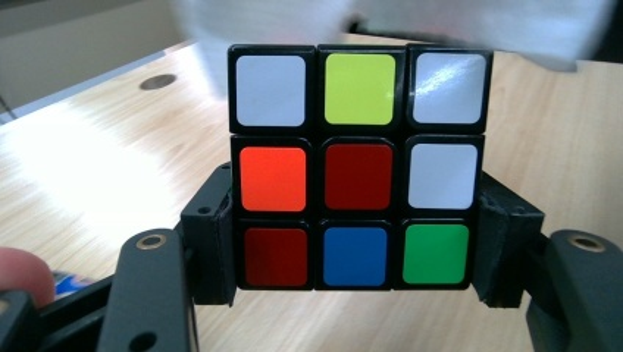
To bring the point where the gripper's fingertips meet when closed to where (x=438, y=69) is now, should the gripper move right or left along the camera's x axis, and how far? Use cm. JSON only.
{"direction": "right", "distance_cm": 1.9}

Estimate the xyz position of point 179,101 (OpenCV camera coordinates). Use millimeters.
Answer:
(-155, -88, 376)

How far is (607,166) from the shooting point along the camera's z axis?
0.734ft

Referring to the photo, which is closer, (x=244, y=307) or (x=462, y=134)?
(x=462, y=134)

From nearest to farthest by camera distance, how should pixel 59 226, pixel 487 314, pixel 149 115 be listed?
pixel 487 314 < pixel 59 226 < pixel 149 115

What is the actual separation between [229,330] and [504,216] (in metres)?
0.145

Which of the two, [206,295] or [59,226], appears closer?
[206,295]

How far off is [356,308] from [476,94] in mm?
128

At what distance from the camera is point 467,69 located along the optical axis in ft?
0.234

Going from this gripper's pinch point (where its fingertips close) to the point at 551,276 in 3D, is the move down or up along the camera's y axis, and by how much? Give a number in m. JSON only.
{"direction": "down", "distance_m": 0.018}

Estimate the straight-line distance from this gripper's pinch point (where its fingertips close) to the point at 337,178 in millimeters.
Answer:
35

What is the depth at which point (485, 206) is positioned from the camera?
0.250ft

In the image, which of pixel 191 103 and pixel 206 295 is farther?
pixel 191 103

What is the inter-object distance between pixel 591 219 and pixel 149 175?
32.0 centimetres

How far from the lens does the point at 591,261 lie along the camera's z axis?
59 millimetres

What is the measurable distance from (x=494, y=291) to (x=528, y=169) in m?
0.197

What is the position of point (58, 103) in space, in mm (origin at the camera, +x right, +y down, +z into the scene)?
(-330, -95, 412)

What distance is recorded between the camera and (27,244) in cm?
22.5

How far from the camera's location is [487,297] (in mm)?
75

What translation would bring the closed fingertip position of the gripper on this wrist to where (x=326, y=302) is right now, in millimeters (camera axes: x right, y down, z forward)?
(-2, 66, 58)

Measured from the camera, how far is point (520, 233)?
0.069 metres

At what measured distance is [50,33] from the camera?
1.259 m

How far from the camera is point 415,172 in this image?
0.248 ft

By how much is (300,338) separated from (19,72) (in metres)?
1.607

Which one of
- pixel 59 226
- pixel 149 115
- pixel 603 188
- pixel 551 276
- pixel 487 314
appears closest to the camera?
pixel 551 276

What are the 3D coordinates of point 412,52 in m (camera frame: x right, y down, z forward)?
(0.022, -0.028, 0.071)

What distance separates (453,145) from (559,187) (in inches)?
7.68
